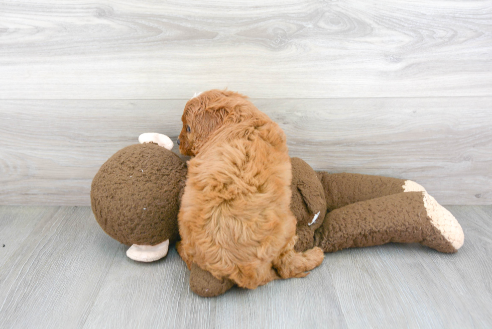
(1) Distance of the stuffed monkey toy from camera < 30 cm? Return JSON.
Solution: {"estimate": false}
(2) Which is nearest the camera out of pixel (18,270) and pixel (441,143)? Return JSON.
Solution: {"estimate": "pixel (18,270)"}
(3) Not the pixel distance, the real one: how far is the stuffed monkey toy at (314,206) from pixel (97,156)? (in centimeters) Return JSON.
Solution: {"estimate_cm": 34.5}
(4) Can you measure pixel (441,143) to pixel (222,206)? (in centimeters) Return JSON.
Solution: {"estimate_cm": 38.3}
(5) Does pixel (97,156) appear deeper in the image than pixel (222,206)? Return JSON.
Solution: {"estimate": true}
